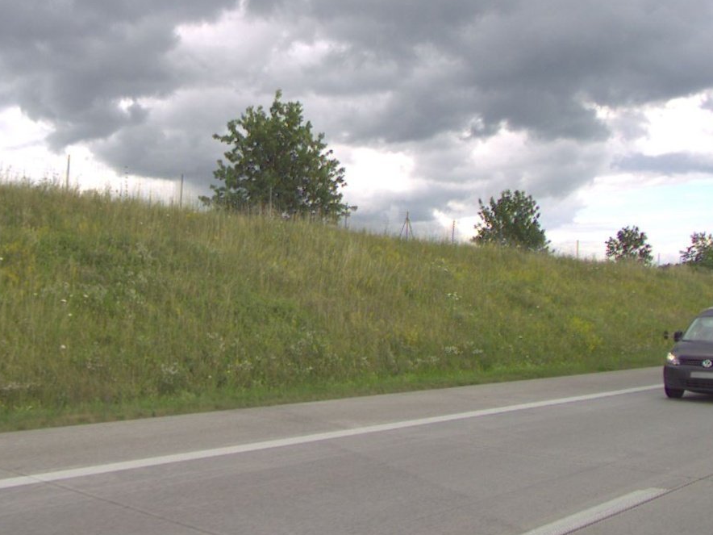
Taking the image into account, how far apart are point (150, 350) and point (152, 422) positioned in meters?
6.60

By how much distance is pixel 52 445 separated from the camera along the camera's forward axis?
8.41m

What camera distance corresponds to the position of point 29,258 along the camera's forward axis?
18.5m

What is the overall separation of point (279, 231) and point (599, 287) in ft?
75.5

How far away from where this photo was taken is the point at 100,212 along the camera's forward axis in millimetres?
24032

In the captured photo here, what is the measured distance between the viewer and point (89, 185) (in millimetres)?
24841

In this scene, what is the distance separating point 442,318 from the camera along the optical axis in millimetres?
27979

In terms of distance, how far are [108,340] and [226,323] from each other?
12.3 ft

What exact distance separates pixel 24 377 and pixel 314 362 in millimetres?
8115

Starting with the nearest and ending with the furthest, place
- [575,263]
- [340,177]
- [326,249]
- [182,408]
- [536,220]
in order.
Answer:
[182,408] < [326,249] < [340,177] < [575,263] < [536,220]

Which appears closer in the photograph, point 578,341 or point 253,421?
point 253,421

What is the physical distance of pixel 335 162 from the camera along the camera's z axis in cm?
4225

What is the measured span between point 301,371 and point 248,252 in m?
7.58

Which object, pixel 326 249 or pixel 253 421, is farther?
pixel 326 249

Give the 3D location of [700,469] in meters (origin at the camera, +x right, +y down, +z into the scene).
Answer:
(3.28, 1.91, 8.59)

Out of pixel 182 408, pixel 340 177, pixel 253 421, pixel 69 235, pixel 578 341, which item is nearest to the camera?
pixel 253 421

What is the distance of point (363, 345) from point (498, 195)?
1665 inches

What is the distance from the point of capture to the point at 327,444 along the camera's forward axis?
9.23 meters

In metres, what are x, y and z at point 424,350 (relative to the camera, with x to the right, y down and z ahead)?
(1.95, 2.39, 24.70)

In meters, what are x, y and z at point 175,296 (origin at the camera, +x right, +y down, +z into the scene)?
(-4.53, 0.68, 19.74)

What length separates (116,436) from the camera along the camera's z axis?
363 inches

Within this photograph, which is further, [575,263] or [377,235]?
[575,263]

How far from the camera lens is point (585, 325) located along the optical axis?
36.2 meters
